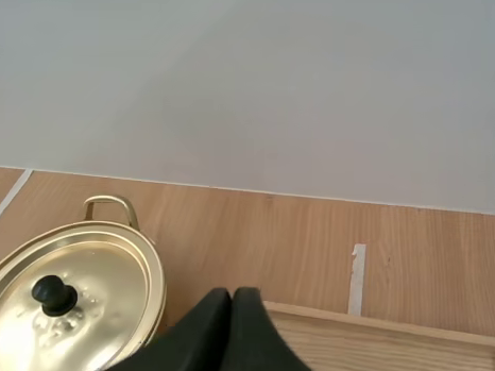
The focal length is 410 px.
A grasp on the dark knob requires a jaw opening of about 2 cm.
